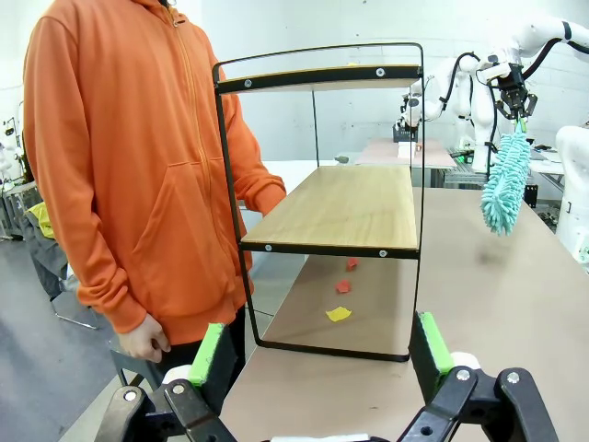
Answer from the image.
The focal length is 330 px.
how far apart the surface at (170, 77) and the surface at (473, 373) I'd say 0.585 meters.
I'd like to know the distance between the surface at (29, 94) and the surface at (525, 382). That's roughly 0.601 meters.
Does the surface at (525, 382) appear closer to the camera than the surface at (387, 228) in this picture? (yes/no) Yes.
Is the distance from the camera to the surface at (170, 77) smaller than the distance from the camera to the surface at (435, 366)? (yes/no) No.
Would you say the surface at (473, 373) lies more than 0.21 meters from where the camera is? (yes/no) No.
How far do you reckon the surface at (435, 366) is from the surface at (289, 150)? Somewhere around 3.389 meters.
How far away from the viewer does the surface at (29, 94) sit? Estimated at 0.340 meters.
How far into the scene is the surface at (289, 150), counting from the camera? Approximately 3.351 meters.
